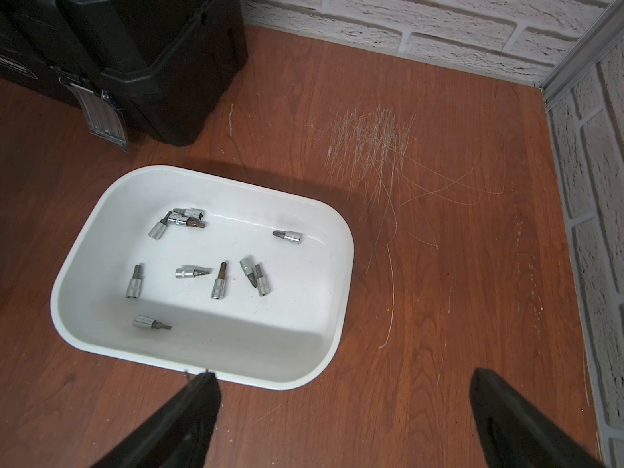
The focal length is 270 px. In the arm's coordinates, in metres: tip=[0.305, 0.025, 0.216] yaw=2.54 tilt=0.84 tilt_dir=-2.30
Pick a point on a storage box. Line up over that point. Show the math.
Storage box: at (348, 256)
Spot straight below the gripper: (323, 363)
Gap right in the image ≈ 0.020 m
Gap up in the image ≈ 0.089 m
Image right, in the arm's axes = (cos(yaw), sin(yaw)) = (cos(2.54), sin(2.54)) = (-0.824, 0.566)
Image up, in the arm's axes = (-sin(yaw), cos(yaw)) = (-0.566, -0.824)
Move = gap right * image right + gap up * image up = 0.020 * (-0.824, 0.566) + 0.089 * (-0.566, -0.824) = (-0.067, -0.062) m
New position = tip + move = (0.305, 0.025) + (-0.067, -0.062) = (0.238, -0.037) m
Length of the move = sqrt((-0.067)^2 + (-0.062)^2) = 0.091 m
Lined up before the move (within 0.02 m)? 0.091 >= 0.02, so no
